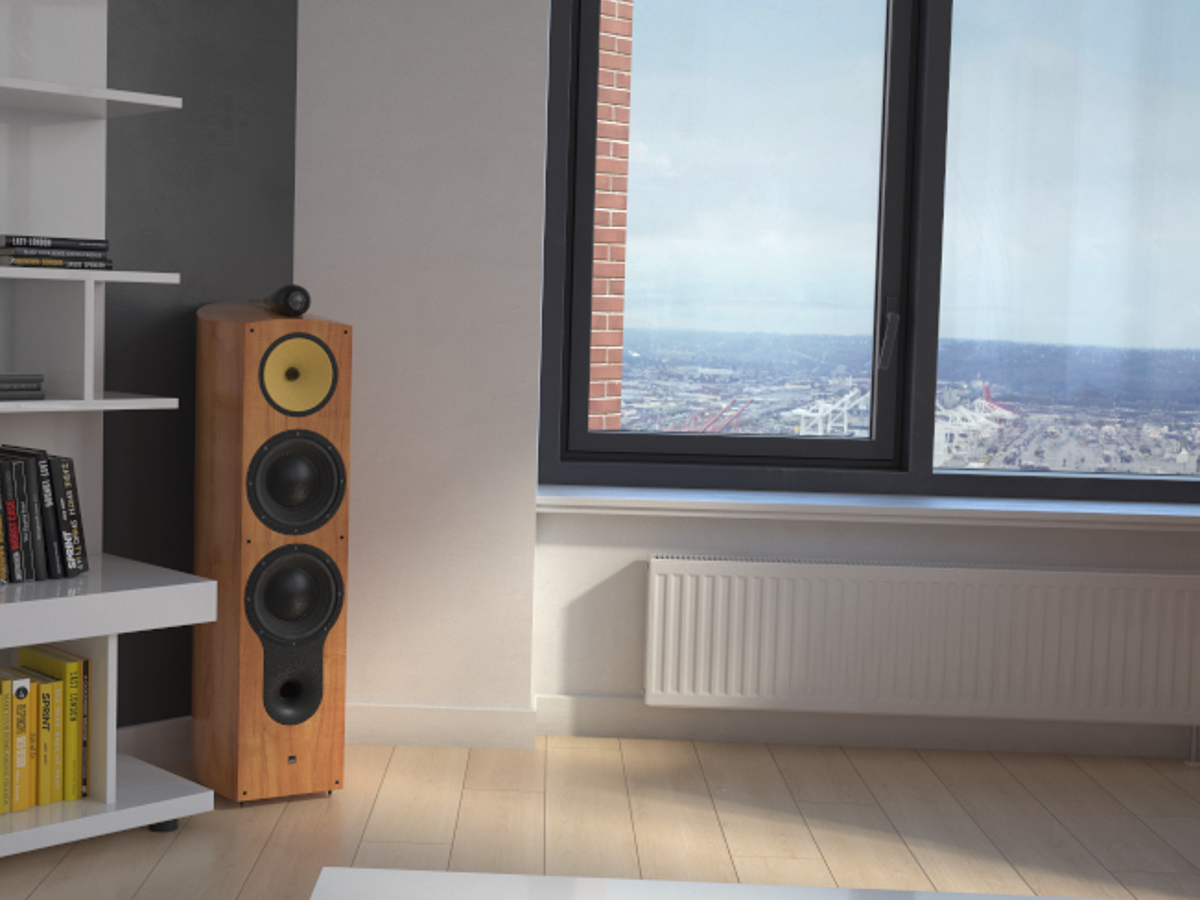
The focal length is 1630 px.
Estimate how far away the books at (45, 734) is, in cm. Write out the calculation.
Opposite edges: (40, 672), (55, 802)
Physical size: about 25.5 cm
Size in the image = sqrt((55 - 40)^2 + (802 - 672)^2) = 131 px
Distance = focal length * physical size / size in the image = 1630 * 25.5 / 131 = 317.3 cm
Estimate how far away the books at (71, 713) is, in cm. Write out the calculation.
Opposite edges: (33, 646), (77, 799)
Physical size: about 31.4 cm
Size in the image = sqrt((77 - 33)^2 + (799 - 646)^2) = 159 px
Distance = focal length * physical size / size in the image = 1630 * 31.4 / 159 = 321.9 cm
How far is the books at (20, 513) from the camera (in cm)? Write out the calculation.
Opposite edges: (10, 457), (25, 580)
Physical size: about 24.3 cm
Size in the image = sqrt((25 - 10)^2 + (580 - 457)^2) = 124 px
Distance = focal length * physical size / size in the image = 1630 * 24.3 / 124 = 319.4 cm
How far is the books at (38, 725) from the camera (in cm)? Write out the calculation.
Opposite edges: (37, 671), (51, 803)
Physical size: about 25.7 cm
Size in the image = sqrt((51 - 37)^2 + (803 - 671)^2) = 133 px
Distance = focal length * physical size / size in the image = 1630 * 25.7 / 133 = 315.0 cm
